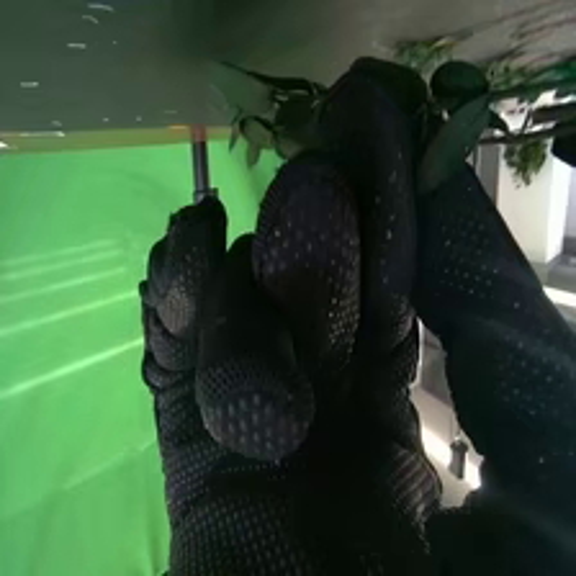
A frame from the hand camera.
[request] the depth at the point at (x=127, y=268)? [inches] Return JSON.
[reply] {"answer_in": 44.2}
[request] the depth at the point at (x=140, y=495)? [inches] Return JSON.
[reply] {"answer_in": 48.6}
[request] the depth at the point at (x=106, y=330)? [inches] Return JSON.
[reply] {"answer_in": 43.4}
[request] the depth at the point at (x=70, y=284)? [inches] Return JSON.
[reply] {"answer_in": 40.2}
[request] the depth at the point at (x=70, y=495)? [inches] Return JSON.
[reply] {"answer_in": 42.6}
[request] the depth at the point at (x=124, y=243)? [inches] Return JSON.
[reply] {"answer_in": 43.7}
